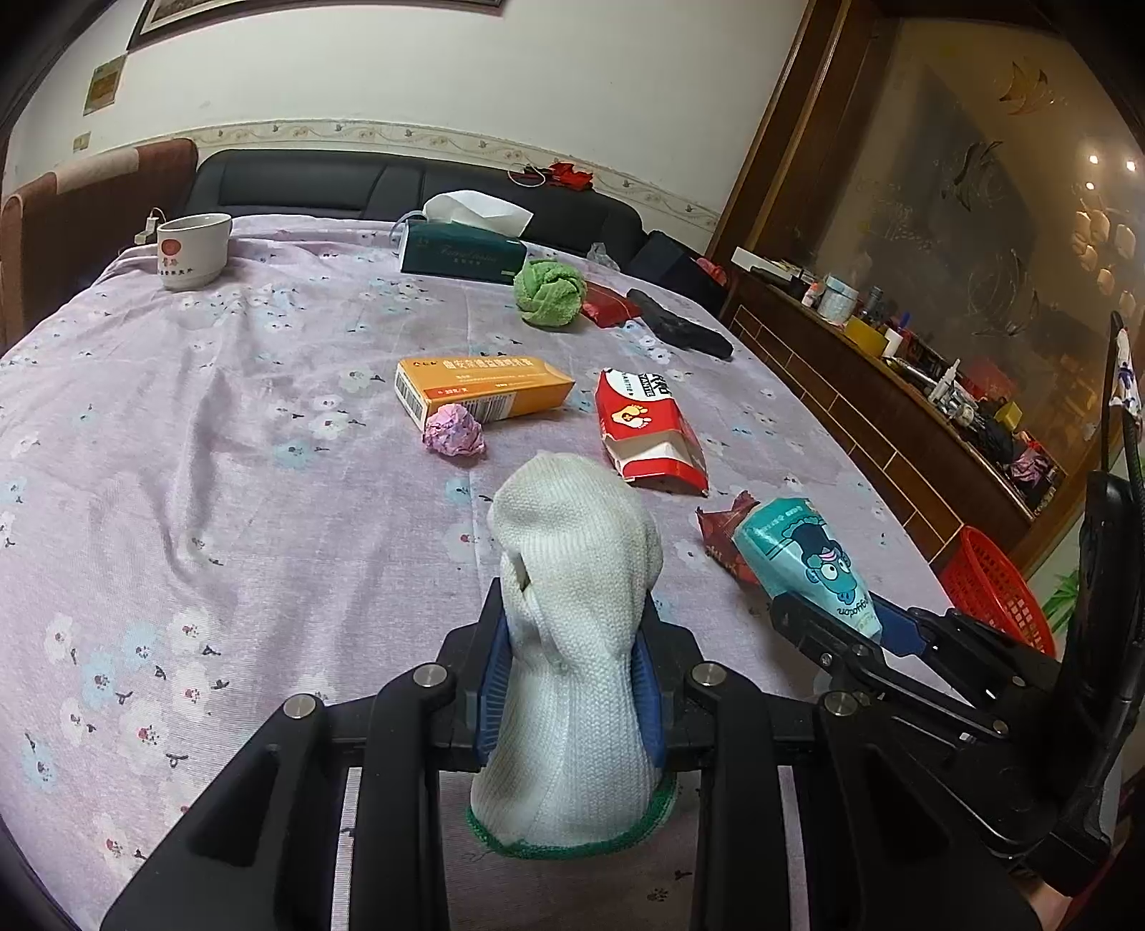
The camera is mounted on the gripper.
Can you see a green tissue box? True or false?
True
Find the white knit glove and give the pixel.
(572, 573)
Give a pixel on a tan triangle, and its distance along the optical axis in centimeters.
I can't see the tan triangle here.
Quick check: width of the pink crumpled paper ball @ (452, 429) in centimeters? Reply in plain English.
The pink crumpled paper ball @ (452, 429) is roughly 3.1 centimeters across.
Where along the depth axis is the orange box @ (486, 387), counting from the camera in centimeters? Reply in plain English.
Seen from the camera, the orange box @ (486, 387) lies at a depth of 24.4 centimeters.
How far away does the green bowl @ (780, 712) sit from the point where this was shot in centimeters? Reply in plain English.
I'd need a view that shows the green bowl, and this one doesn't.
